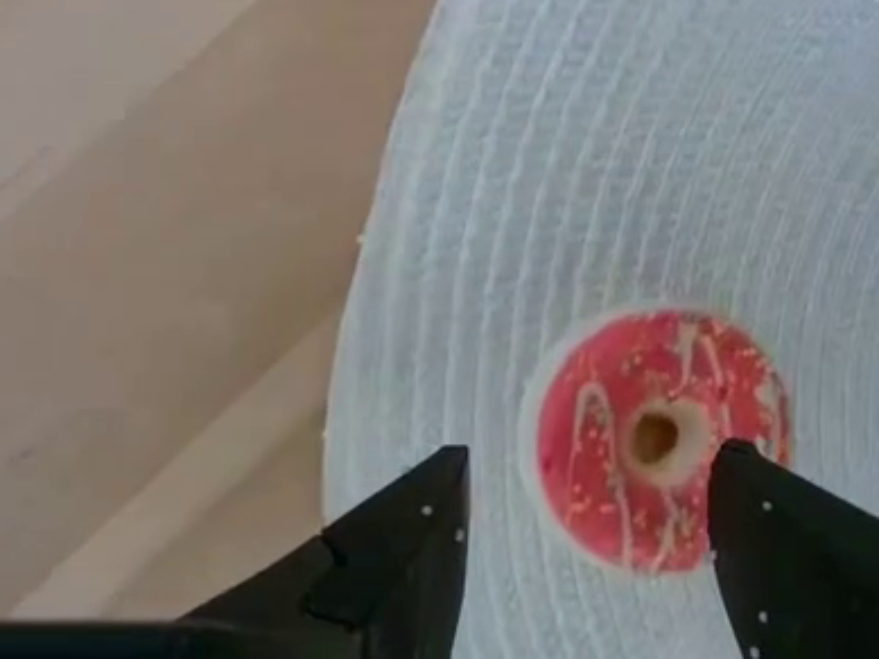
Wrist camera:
In this image, the depth of the pink donut @ (658, 436) is roughly 123 millimeters.
Lining my fingers up with the pink donut @ (658, 436) takes a sideways move of 12 millimeters to the right.
